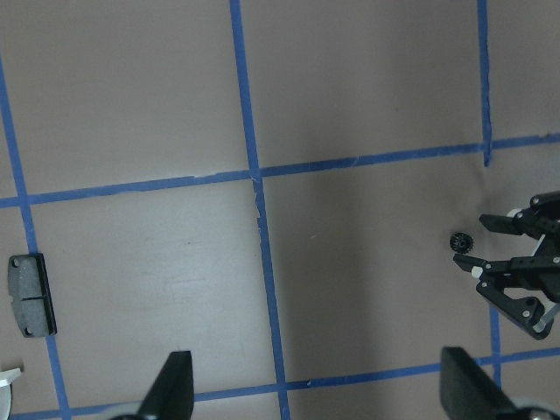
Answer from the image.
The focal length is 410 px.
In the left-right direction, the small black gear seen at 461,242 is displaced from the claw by 17.5 cm to the right.
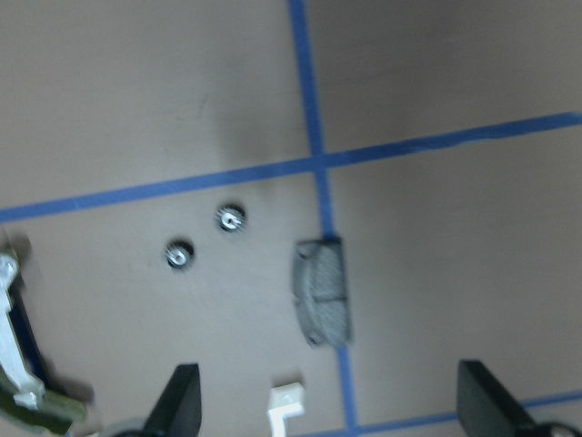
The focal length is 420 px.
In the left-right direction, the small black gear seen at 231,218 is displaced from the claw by 5.8 cm to the left.
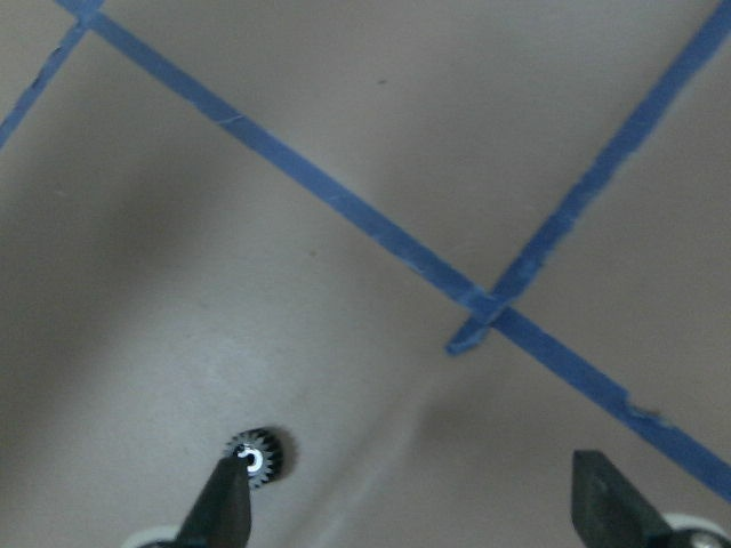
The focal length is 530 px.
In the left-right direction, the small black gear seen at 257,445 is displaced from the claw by 5.5 cm to the left.
